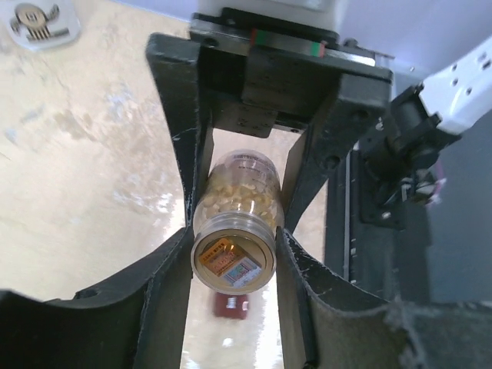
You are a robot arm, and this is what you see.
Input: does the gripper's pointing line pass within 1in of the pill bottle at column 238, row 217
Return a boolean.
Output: true
